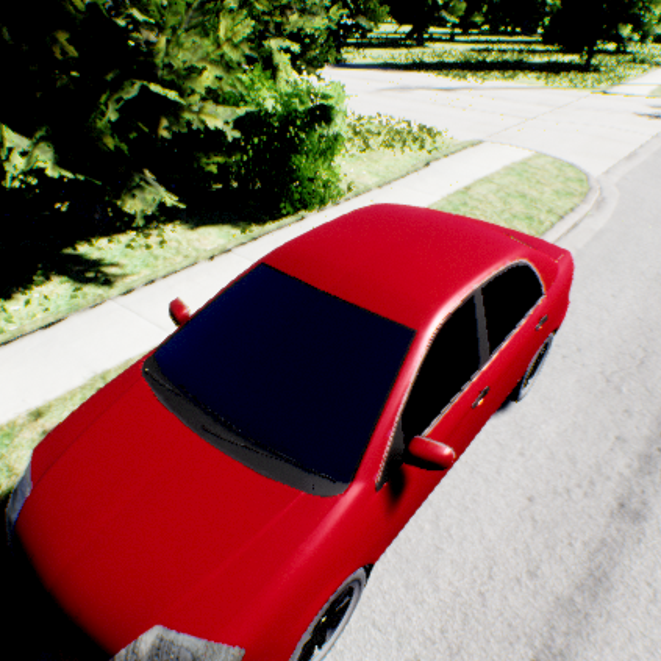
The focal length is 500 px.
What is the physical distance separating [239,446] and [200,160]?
5893 mm

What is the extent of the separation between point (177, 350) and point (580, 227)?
747 centimetres

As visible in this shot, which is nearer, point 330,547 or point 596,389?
point 330,547

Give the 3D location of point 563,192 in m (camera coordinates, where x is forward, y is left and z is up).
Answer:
(9.42, -4.24, 2.48)

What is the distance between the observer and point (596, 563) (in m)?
3.32

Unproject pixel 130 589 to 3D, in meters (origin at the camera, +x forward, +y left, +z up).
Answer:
(2.12, 0.89, -1.15)

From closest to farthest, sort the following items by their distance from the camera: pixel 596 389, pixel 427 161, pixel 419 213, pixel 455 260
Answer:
pixel 455 260 < pixel 419 213 < pixel 596 389 < pixel 427 161

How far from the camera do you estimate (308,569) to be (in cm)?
221

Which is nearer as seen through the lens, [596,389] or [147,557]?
[147,557]

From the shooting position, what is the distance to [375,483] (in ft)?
8.21

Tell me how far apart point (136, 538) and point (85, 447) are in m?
0.69

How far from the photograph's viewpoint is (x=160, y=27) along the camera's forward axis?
202 inches

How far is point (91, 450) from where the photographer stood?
267 centimetres

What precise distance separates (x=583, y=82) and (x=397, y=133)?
13372mm

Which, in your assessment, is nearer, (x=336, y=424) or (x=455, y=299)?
(x=336, y=424)

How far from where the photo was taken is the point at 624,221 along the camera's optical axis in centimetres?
866

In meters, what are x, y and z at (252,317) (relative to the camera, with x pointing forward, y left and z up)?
(3.14, 0.50, 0.07)

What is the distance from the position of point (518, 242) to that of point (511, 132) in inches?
450

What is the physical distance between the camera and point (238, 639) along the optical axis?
2016 millimetres

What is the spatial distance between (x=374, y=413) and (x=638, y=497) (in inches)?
101

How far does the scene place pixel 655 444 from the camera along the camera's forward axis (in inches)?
168

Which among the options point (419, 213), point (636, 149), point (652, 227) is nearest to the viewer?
point (419, 213)

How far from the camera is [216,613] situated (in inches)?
80.9
